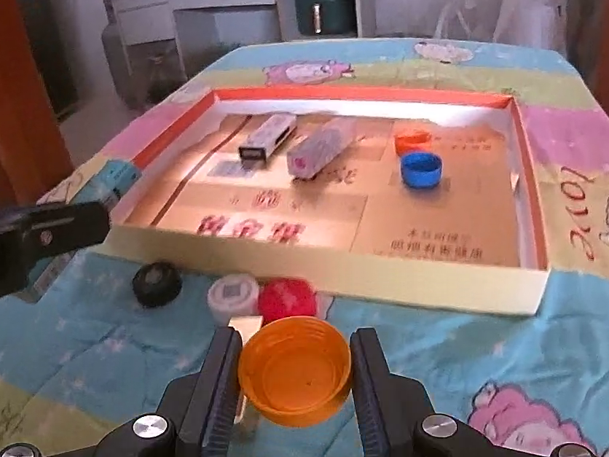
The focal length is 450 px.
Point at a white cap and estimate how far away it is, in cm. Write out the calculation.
Location: (233, 295)
Edges: (207, 301), (258, 292)
Size in pixels = sqrt((258 - 207)^2 + (301 - 292)^2) = 52 px
Real size ≈ 2.9 cm
Distance from the camera = focal length * real size / size in pixels = 450 * 2.9 / 52 = 25.1 cm
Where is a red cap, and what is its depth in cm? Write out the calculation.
Location: (286, 297)
Edges: (257, 303), (317, 294)
Size in pixels = sqrt((317 - 257)^2 + (303 - 294)^2) = 61 px
Real size ≈ 3.2 cm
Distance from the camera = focal length * real size / size in pixels = 450 * 3.2 / 61 = 23.6 cm
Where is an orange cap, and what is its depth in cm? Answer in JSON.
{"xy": [295, 370], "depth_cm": 11.8}
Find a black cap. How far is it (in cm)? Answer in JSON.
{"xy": [156, 284], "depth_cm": 25.8}
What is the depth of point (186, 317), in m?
0.248
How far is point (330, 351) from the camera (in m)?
0.119
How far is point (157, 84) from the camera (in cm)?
213.2
